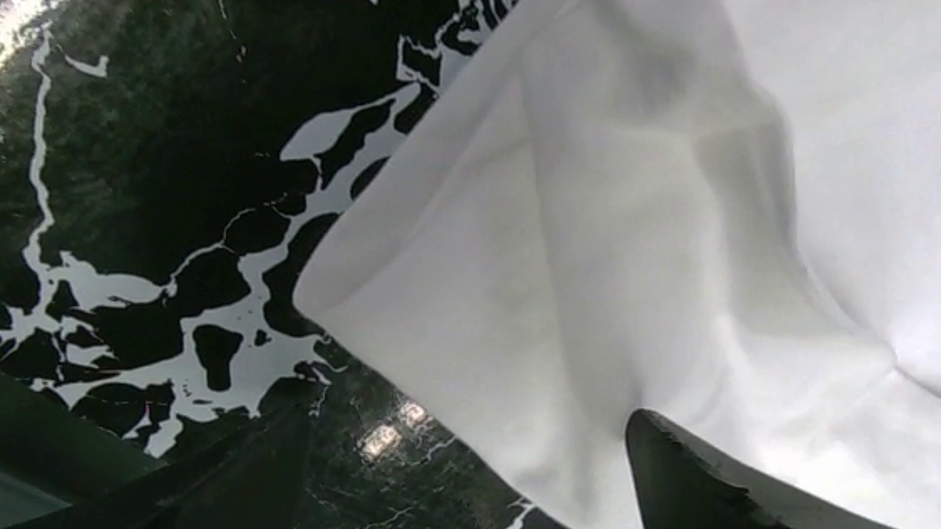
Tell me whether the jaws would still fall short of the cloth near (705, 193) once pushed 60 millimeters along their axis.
no
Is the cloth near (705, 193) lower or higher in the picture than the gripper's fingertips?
higher
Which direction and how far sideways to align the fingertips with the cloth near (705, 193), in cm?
right: 5.5 centimeters
